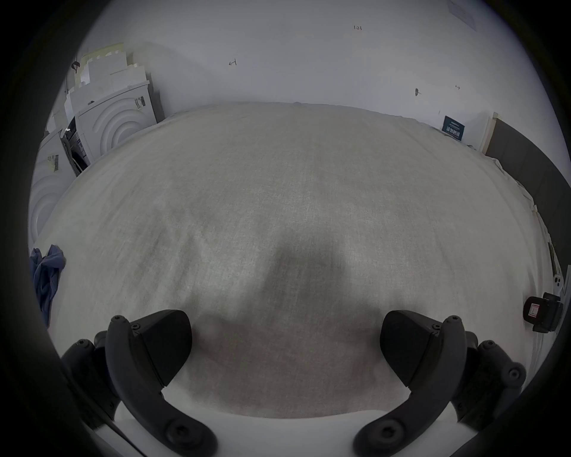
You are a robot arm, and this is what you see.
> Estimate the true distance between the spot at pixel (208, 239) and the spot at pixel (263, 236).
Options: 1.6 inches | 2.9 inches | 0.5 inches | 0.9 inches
1.6 inches
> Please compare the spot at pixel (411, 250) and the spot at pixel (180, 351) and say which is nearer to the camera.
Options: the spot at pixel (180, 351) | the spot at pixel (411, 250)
the spot at pixel (180, 351)
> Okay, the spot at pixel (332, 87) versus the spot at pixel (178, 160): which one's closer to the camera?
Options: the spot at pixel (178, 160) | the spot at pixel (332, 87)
the spot at pixel (178, 160)
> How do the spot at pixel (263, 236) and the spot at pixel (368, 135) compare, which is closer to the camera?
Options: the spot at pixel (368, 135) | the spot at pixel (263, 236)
the spot at pixel (263, 236)
